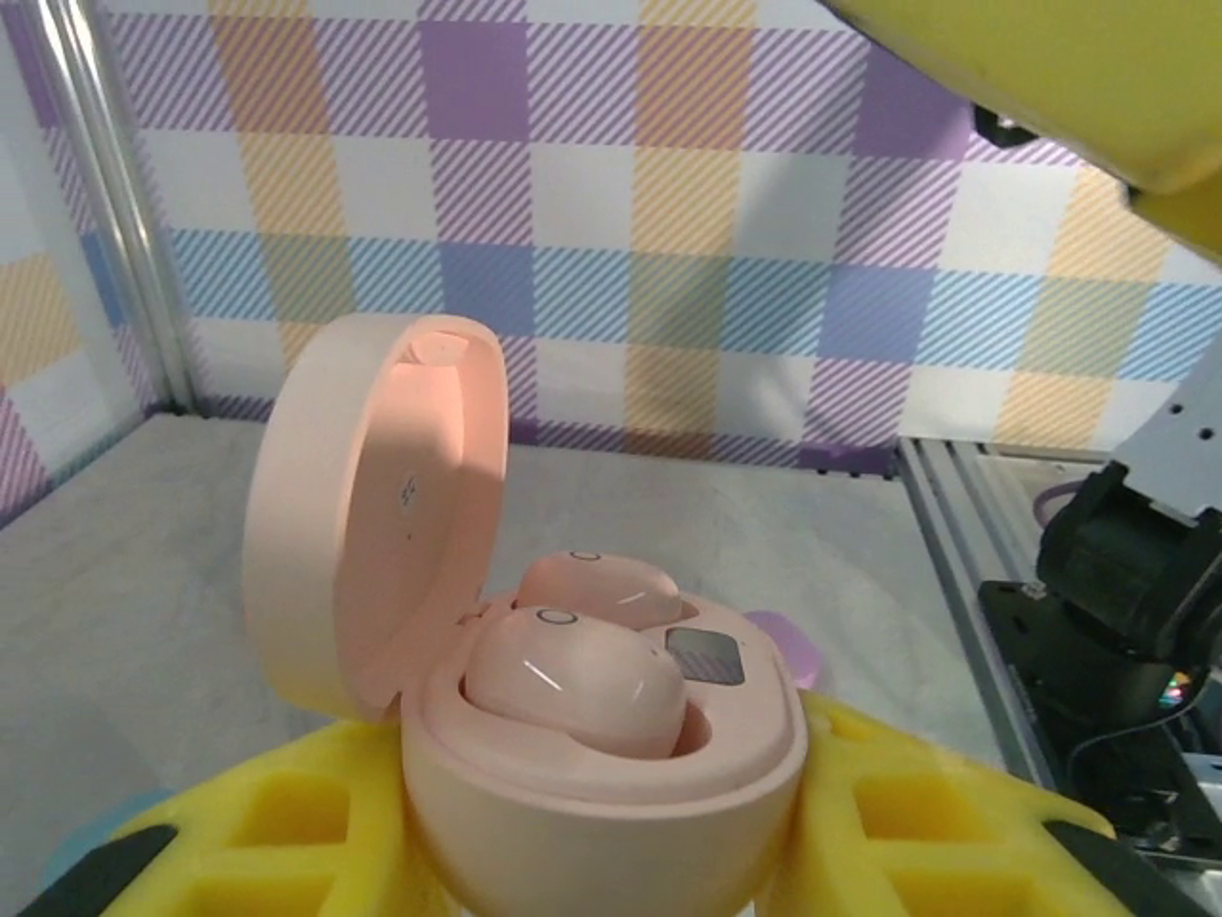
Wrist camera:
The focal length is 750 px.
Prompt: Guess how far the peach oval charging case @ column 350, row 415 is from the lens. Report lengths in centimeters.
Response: 5.7

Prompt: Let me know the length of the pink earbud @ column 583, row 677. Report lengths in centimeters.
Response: 2.0

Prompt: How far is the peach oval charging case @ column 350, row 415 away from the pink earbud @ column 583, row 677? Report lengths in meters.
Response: 0.028

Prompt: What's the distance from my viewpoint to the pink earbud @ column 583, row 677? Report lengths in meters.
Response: 0.061

